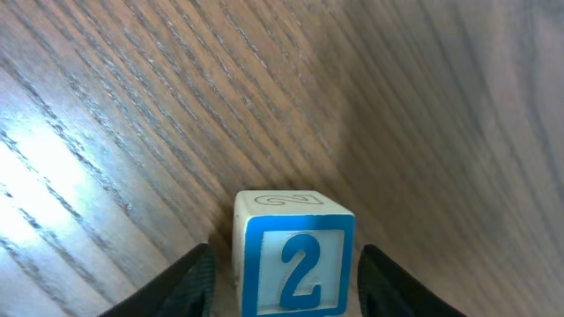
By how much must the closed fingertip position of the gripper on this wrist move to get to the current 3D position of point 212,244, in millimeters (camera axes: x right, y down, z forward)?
(-24, -4, 5)

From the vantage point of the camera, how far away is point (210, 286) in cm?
9.6

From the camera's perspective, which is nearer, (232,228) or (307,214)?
(307,214)

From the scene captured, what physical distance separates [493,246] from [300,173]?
0.102 m

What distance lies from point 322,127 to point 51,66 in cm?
8.7

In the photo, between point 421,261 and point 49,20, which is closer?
point 49,20

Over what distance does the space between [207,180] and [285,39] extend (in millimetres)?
56

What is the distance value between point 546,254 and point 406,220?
0.085 metres

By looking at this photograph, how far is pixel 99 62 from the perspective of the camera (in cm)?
8.7

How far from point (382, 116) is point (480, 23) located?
0.060 metres

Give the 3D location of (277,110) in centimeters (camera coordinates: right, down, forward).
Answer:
(-0.2, -1.7, 10.1)

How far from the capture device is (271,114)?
3.98 inches

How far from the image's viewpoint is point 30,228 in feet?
0.284

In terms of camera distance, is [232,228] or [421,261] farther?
[421,261]

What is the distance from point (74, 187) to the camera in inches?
3.47

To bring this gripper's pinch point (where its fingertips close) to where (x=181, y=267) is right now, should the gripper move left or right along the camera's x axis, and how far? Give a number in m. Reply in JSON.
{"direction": "left", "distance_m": 0.026}

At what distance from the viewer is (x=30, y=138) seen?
0.276ft

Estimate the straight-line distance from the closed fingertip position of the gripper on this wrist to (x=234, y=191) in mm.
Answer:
28

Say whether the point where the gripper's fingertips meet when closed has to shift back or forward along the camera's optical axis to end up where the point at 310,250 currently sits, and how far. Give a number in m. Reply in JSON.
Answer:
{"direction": "back", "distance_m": 0.023}

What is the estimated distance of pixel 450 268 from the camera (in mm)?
127

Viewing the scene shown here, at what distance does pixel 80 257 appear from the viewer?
3.57 inches

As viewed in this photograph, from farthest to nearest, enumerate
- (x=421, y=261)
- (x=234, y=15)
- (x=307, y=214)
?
1. (x=421, y=261)
2. (x=234, y=15)
3. (x=307, y=214)

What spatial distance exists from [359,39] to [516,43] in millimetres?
76

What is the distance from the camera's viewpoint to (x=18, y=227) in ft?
0.281

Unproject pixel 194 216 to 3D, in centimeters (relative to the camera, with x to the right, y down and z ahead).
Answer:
(-3.1, 2.0, 9.8)

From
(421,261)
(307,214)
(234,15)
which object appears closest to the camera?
(307,214)

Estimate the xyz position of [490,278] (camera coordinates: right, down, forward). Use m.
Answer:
(0.097, 0.057, 0.134)
